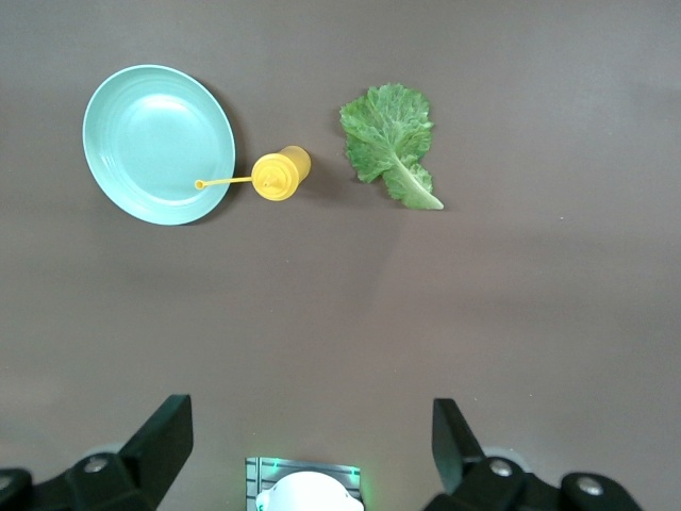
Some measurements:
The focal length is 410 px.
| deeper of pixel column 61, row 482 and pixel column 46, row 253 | pixel column 46, row 253 |
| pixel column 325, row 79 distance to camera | 51.3 cm |
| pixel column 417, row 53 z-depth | 49.9 cm |
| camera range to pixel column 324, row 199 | 56.1 cm |
